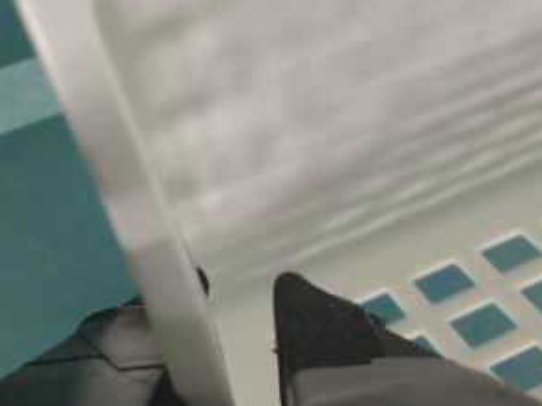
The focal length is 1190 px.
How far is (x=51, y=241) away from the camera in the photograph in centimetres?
24.2

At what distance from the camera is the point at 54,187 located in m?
0.237

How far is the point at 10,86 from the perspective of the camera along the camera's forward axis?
0.225 metres

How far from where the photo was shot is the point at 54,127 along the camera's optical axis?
232 millimetres

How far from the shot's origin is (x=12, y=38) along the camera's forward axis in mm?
222

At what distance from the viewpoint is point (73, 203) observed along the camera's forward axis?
0.789 ft

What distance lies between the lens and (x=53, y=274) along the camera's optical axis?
0.806ft

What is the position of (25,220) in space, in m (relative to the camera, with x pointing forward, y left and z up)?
(0.238, 0.049, -0.004)

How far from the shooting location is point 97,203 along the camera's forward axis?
0.243 metres

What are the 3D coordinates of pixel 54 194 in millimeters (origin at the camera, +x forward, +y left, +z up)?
(238, 43, 2)

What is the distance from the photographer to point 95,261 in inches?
9.76
